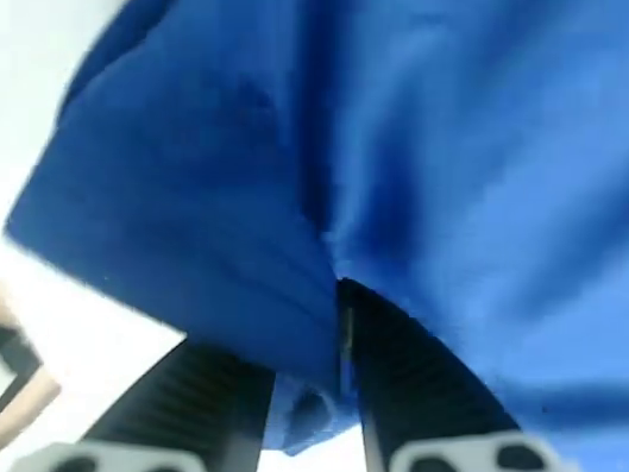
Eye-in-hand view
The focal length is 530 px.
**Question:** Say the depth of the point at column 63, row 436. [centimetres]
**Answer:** 17.2 cm

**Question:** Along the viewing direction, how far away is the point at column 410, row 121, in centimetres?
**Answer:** 11.1 cm

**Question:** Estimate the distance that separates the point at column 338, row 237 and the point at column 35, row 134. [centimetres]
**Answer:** 6.9 cm

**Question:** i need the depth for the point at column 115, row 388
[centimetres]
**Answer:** 15.9 cm

